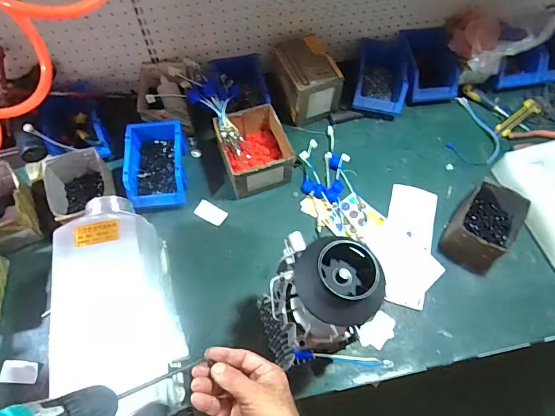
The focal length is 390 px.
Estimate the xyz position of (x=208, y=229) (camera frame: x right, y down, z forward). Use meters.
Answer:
(-0.145, 0.045, 0.809)

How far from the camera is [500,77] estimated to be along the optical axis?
92.8cm

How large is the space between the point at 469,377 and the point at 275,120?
1113mm

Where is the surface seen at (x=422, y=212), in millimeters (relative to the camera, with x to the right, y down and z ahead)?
(309, 9, 825)

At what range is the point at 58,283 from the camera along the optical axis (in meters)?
0.555

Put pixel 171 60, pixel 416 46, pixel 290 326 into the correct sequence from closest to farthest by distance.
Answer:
pixel 290 326, pixel 171 60, pixel 416 46

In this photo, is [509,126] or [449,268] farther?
[509,126]

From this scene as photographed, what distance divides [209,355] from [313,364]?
0.926ft

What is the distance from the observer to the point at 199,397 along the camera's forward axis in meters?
0.435

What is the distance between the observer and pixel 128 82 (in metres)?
0.919

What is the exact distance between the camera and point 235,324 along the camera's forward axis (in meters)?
0.721

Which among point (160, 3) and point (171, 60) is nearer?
point (160, 3)

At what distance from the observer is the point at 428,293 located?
0.753 metres

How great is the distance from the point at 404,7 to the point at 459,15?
5.64 inches

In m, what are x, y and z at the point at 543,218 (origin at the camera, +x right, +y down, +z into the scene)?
(0.568, 0.022, 0.823)

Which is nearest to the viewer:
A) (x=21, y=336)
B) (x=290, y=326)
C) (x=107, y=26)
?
(x=290, y=326)

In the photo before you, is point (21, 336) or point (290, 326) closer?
point (290, 326)

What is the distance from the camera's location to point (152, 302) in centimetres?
57.4

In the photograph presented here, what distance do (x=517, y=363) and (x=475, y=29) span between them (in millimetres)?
1053

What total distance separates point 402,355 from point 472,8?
789mm

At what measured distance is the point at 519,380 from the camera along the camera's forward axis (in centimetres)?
127.0

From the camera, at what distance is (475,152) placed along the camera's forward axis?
889 millimetres

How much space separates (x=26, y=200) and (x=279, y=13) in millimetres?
648
